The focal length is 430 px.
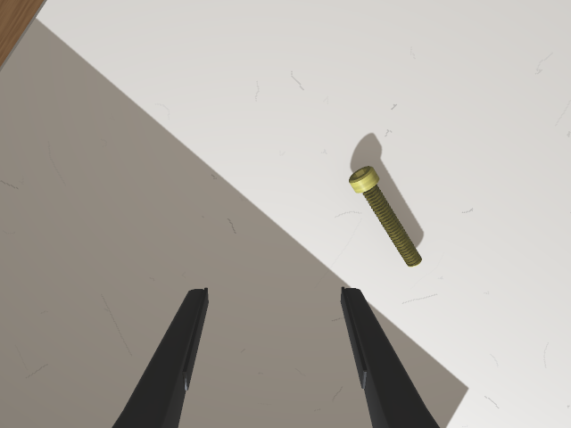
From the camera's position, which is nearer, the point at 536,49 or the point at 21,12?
the point at 536,49

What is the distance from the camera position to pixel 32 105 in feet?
0.77

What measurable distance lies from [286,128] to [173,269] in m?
0.11

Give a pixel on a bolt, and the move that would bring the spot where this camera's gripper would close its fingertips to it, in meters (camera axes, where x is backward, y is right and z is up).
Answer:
(384, 213), offset (-0.099, 0.060, 0.028)

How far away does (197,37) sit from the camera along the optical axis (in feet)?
0.73

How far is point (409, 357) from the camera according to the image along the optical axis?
30.0 centimetres

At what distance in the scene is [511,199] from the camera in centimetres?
25.7

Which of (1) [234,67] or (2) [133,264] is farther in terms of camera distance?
(2) [133,264]

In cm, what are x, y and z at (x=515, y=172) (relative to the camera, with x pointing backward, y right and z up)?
(-25.1, 13.2, 2.4)

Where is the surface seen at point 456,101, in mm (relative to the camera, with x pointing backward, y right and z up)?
(-235, 92, 61)

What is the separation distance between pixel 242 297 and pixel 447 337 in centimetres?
14.1

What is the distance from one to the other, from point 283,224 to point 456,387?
17.6 centimetres

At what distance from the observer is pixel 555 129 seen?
0.24 meters

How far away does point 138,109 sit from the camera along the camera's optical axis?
235mm

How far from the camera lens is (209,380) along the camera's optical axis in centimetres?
30.6

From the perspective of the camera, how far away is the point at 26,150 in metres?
0.24

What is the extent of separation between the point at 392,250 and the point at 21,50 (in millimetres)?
234

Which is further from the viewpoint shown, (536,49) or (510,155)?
(510,155)
